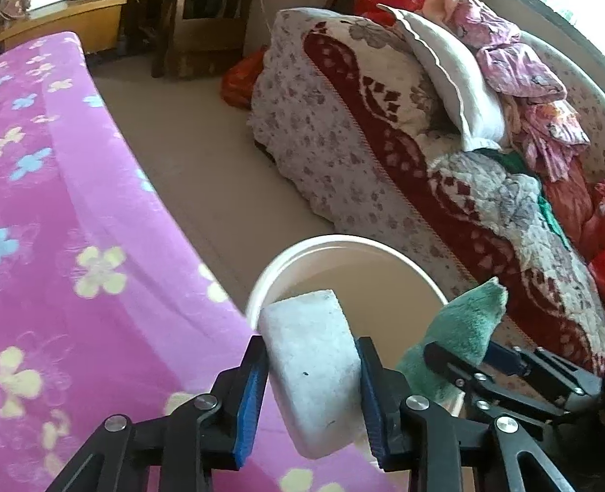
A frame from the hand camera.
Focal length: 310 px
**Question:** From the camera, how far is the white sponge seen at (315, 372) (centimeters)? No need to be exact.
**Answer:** About 9 centimeters from the camera.

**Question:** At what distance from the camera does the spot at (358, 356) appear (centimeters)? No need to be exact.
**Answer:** Somewhere near 10 centimeters.

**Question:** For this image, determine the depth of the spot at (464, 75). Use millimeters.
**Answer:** I'd estimate 499 millimeters.

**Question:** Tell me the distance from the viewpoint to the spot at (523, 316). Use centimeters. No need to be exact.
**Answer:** 46 centimeters, roughly.

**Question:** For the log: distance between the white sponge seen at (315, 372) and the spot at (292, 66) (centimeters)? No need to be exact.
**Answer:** It's about 80 centimeters.

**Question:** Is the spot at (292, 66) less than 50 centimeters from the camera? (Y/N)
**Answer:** N

